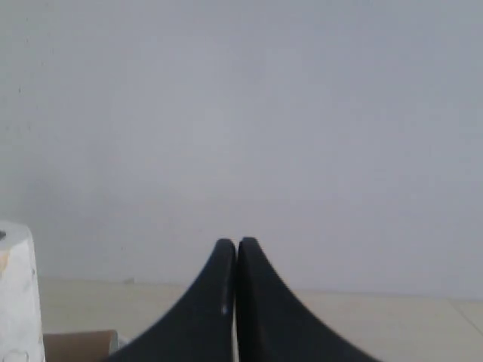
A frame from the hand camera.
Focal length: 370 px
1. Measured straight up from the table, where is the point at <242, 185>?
It's 193 mm up.
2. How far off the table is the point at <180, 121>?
It's 305 mm up.
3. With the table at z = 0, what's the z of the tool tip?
I'd estimate 284 mm.
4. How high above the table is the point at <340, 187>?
Its height is 195 mm.
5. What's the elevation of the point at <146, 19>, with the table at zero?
It's 475 mm up.
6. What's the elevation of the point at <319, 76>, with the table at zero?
Its height is 384 mm.
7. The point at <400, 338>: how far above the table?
It's 0 mm up.
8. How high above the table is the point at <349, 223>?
Its height is 130 mm.
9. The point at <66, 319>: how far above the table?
It's 0 mm up.
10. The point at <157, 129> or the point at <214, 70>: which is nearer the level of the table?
It's the point at <157, 129>.
